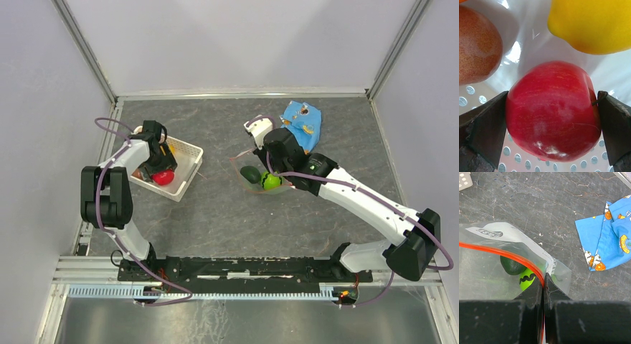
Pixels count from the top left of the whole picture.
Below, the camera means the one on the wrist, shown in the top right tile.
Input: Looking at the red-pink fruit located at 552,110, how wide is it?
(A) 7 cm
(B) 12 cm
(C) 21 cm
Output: A
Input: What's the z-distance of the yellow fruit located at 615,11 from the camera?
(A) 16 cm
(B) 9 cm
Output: B
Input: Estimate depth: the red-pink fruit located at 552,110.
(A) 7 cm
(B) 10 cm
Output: B
